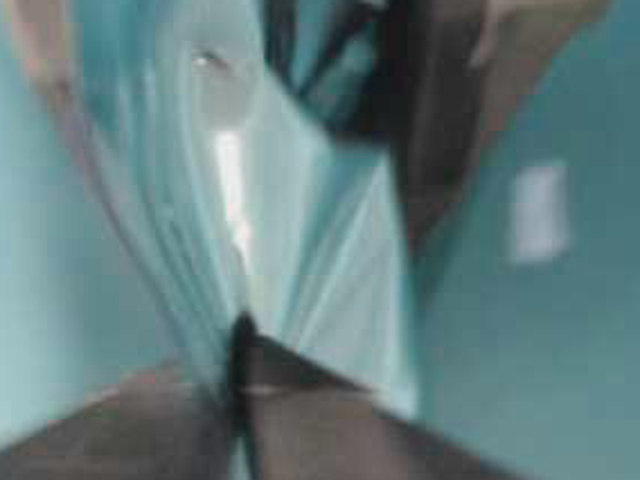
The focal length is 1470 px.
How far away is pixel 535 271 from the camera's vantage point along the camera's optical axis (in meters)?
0.301

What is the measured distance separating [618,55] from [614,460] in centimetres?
8.5

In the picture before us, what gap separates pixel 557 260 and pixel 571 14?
11.6cm

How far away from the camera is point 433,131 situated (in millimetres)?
207

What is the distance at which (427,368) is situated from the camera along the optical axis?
304mm

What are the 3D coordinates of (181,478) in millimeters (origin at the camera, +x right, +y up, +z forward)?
(-11, -19, 118)

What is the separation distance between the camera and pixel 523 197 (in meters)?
0.297

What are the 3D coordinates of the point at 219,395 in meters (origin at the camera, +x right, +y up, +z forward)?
(-0.010, -0.015, 0.139)

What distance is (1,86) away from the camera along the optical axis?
285 mm

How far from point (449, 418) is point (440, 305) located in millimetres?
25

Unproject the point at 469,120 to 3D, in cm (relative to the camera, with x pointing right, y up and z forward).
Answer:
(2.1, 1.7, 20.6)

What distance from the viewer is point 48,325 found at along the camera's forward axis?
0.973ft

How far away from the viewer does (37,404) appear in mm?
300

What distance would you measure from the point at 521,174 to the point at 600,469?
67 mm

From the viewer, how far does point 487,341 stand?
0.995 ft

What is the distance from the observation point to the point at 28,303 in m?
0.295

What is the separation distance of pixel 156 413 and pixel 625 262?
19.3cm
